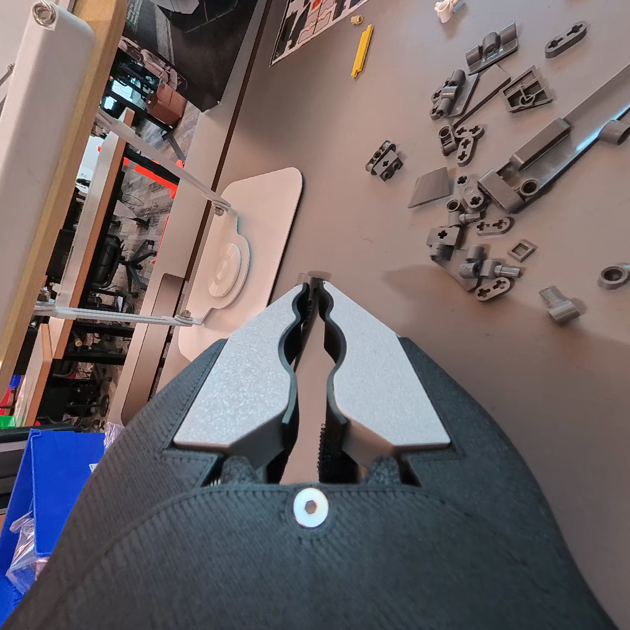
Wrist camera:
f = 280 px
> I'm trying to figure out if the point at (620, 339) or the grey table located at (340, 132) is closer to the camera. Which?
point at (620, 339)
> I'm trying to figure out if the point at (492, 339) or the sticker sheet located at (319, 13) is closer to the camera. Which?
point at (492, 339)
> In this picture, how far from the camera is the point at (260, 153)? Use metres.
0.328
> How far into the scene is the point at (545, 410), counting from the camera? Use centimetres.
11.7
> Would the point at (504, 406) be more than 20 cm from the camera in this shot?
No.
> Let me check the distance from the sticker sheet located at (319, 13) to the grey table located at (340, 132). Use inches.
7.1
